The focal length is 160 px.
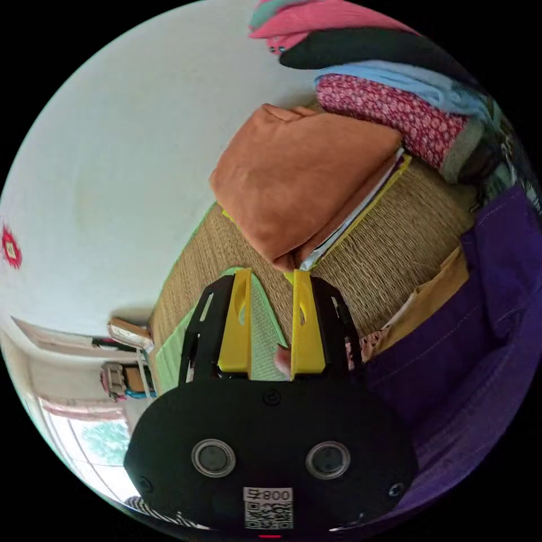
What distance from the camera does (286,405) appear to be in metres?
0.04

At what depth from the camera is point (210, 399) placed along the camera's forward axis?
42 mm

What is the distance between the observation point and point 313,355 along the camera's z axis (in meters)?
0.06
